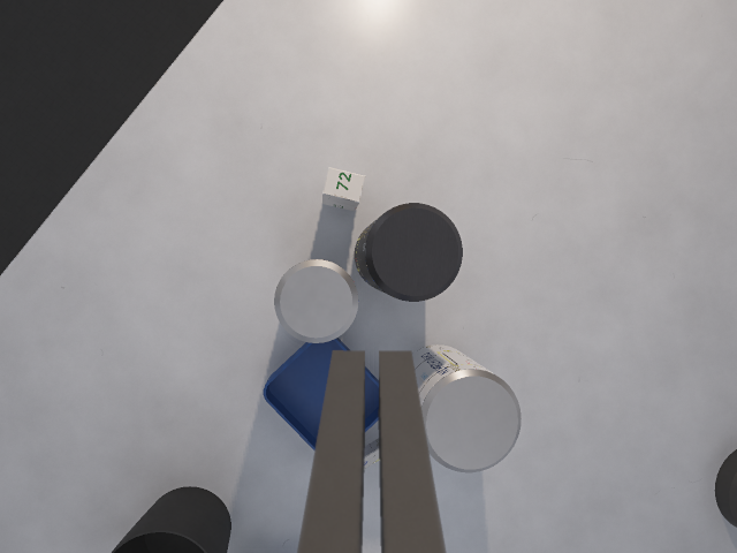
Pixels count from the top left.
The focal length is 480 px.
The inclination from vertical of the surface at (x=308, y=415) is 90°.
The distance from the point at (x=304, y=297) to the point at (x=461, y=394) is 13.0 centimetres.
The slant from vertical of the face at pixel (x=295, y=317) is 90°.
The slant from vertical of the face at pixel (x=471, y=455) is 90°.
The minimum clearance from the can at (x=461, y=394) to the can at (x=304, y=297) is 7.5 centimetres.
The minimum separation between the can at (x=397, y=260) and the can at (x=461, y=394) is 5.6 centimetres.
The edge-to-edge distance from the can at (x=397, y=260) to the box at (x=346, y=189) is 1.8 centimetres.
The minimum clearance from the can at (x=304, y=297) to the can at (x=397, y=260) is 1.2 centimetres.
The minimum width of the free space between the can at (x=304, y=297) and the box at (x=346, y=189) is 4.9 centimetres.
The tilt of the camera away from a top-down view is 6°.
